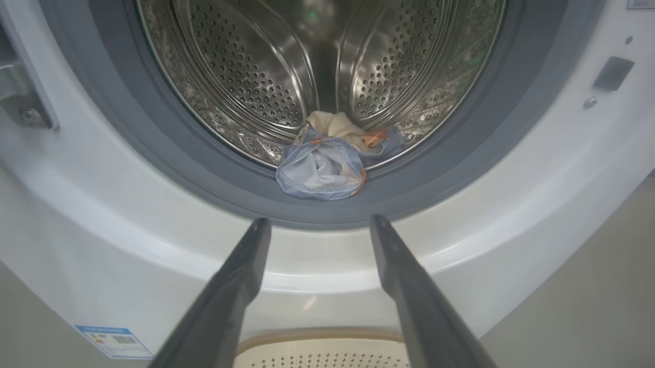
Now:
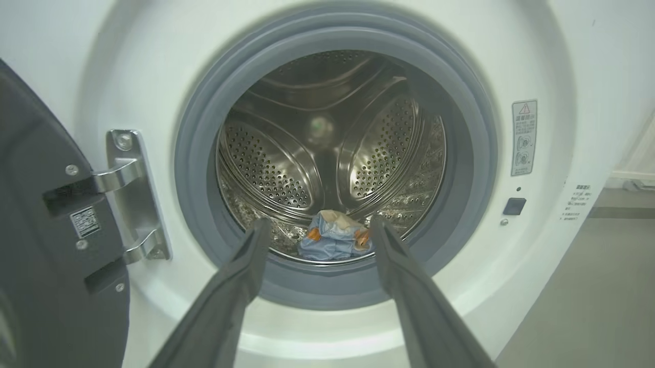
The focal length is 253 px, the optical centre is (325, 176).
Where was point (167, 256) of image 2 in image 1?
[48, 123]
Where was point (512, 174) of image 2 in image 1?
[630, 6]
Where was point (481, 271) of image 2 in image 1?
[539, 182]
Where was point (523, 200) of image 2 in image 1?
[628, 64]
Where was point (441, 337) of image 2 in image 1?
on the gripper
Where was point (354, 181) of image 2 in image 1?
[358, 93]
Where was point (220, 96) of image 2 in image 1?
out of view
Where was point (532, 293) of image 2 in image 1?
[599, 218]
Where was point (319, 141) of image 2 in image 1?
[314, 29]
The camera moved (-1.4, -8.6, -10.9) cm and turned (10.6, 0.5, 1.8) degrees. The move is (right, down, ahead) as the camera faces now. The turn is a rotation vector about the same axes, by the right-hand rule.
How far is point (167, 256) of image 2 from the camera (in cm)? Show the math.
Match in image 1: (48, 123)
Lens distortion: too large to triangulate
Depth ≈ 26.7 cm
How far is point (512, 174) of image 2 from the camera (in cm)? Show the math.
Match in image 1: (630, 6)
Lens distortion: too large to triangulate
Depth ≈ 27.4 cm
